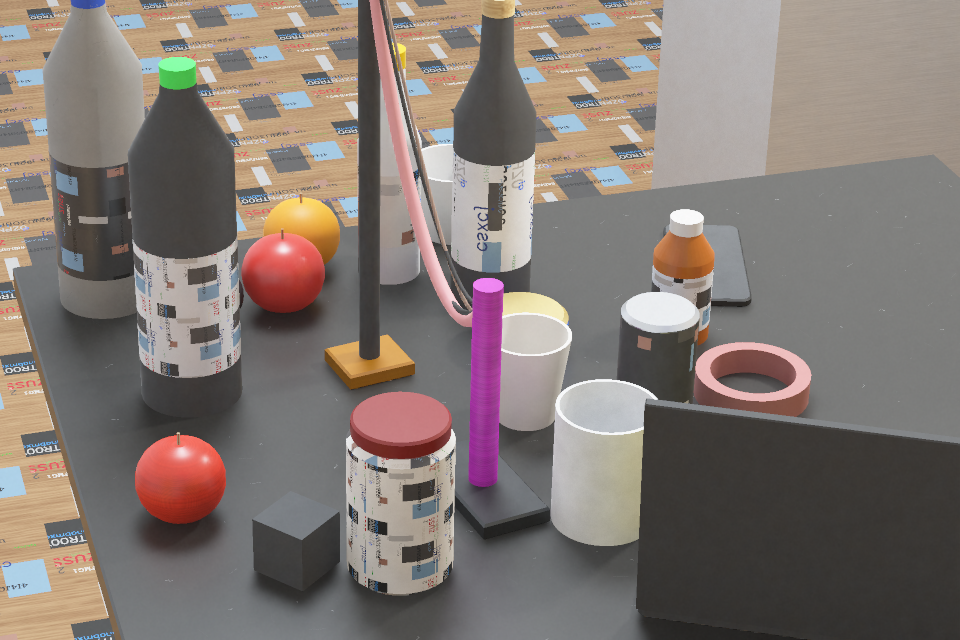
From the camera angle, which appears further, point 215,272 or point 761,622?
point 215,272

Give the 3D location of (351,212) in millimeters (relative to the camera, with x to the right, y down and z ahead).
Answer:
(-227, -190, 4023)

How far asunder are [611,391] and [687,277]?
0.252 meters

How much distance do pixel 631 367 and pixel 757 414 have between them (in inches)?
12.84

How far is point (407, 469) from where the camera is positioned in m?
1.684

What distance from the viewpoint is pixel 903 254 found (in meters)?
2.261

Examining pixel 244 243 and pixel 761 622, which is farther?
pixel 244 243

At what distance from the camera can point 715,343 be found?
2.097 m

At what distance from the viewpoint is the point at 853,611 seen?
5.513 ft

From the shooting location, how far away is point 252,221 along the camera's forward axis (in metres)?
3.984

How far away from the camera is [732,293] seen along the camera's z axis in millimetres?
2165

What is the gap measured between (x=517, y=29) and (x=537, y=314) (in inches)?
113.22

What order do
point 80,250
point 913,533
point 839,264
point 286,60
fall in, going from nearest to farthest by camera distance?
1. point 913,533
2. point 80,250
3. point 839,264
4. point 286,60

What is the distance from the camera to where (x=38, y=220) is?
3969 millimetres

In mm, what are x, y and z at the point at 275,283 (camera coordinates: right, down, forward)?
(-187, -33, 2086)

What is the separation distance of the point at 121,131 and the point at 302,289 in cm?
22.0

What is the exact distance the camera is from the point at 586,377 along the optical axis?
80.27 inches
